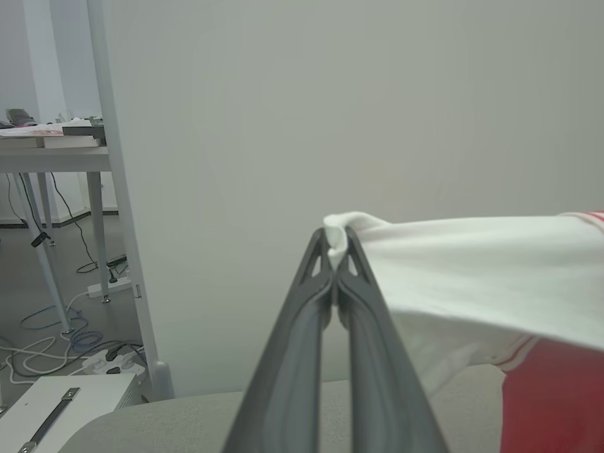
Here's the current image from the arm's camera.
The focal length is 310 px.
Input: Determine the distance from pixel (507, 177) to pixel (351, 187). (in cm) Leave out the unit.
Output: 33.9
Input: I need to know which of pixel (58, 258) and pixel (12, 279) is farther from the camera.
Output: pixel (58, 258)
Input: For the log: distance between pixel (12, 279) and pixel (169, 61)? (in cm) Leave out the unit.
Output: 196.2
Input: What's the camera depth reading for pixel (169, 61)? (in cm) Leave out the unit.
Output: 55.8
Input: Please tell me the depth of pixel (507, 177) as seen from the camera. (in cm) Leave out the unit.
Output: 62.6
Input: Checking: how far is pixel (351, 187) from my camera right now? (in cm) Leave out the unit.
Output: 63.7
